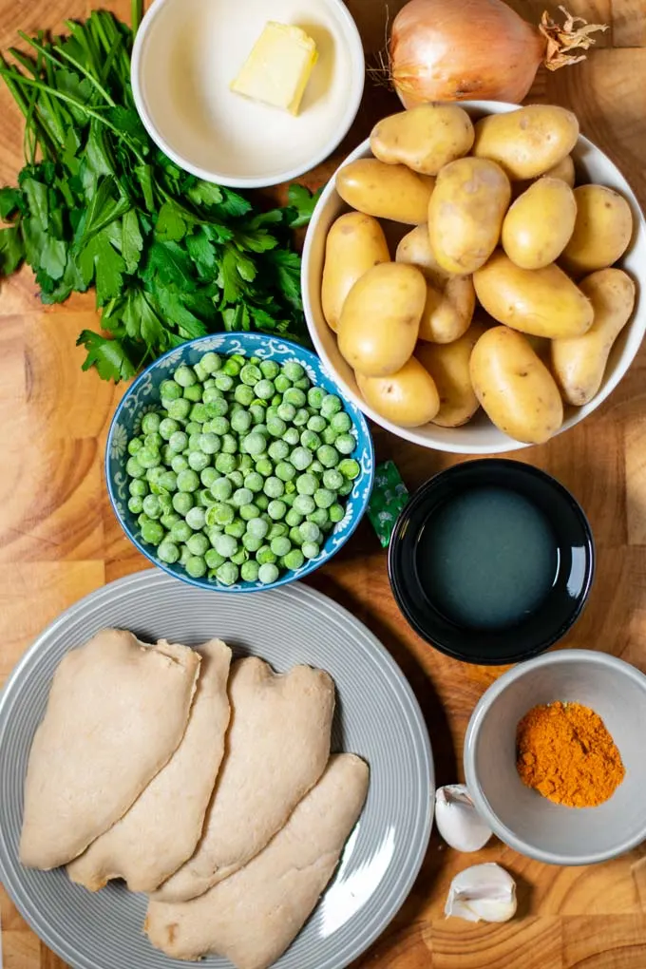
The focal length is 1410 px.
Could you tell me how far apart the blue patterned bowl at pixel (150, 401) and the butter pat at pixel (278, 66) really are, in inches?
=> 7.5 inches
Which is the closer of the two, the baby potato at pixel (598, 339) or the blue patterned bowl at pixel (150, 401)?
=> the baby potato
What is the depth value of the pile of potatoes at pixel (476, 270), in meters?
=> 0.665 meters
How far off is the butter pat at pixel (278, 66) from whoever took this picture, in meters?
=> 0.742 meters
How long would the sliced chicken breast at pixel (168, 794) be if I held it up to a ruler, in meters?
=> 0.148 meters
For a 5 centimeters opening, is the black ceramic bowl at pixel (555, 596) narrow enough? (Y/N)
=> N
